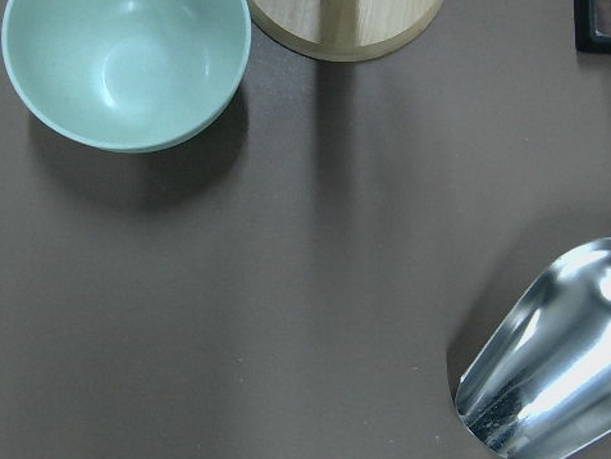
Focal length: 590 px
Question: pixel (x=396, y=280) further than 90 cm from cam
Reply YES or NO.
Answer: NO

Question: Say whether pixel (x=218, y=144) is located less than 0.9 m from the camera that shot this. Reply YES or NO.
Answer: YES

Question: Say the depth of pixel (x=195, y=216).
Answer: The depth is 0.366 m.

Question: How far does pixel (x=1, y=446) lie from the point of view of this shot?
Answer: The depth is 0.338 m.

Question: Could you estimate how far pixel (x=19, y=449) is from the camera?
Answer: Pixel (x=19, y=449) sits about 0.339 m away.

